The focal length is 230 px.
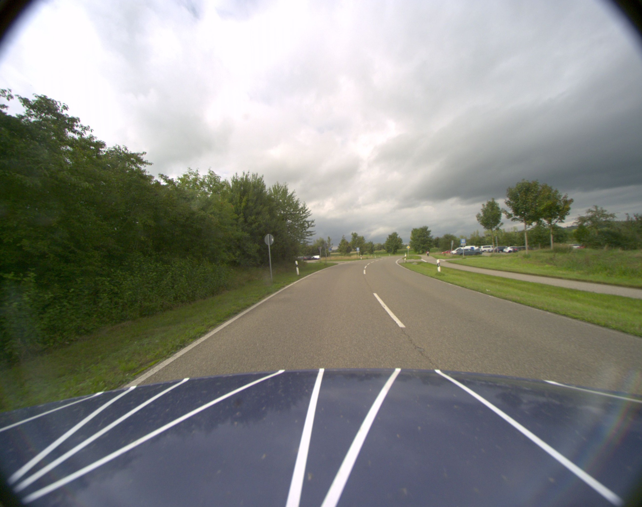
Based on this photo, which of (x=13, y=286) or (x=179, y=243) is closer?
(x=13, y=286)

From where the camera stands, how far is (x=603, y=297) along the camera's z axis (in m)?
7.53

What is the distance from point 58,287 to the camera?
191 inches

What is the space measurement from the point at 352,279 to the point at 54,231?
480 inches

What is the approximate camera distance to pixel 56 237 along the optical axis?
14.4ft

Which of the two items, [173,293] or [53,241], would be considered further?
[173,293]

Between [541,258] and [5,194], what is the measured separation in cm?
2802

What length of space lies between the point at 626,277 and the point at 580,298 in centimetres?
624

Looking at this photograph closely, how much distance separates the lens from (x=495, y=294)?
8183mm

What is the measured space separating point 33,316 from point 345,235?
5569cm

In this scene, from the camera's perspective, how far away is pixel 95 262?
549 cm

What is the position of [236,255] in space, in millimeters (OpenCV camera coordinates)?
(-5390, -7, 14185)

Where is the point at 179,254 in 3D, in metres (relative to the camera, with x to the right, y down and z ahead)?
(-6.49, -0.05, 10.25)

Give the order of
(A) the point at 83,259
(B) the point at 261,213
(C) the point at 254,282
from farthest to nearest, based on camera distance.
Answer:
(B) the point at 261,213, (C) the point at 254,282, (A) the point at 83,259

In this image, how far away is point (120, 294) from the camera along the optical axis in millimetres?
5729

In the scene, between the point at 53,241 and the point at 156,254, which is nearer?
the point at 53,241

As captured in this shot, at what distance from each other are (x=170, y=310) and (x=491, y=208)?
107 ft

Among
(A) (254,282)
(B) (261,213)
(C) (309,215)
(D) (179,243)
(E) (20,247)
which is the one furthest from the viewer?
(C) (309,215)

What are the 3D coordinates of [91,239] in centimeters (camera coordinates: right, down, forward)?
(-523, -38, 511)

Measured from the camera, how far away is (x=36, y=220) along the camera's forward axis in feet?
14.0

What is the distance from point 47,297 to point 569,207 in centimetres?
3631

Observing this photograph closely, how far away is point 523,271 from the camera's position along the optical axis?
15529mm

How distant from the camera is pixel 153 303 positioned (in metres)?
6.55
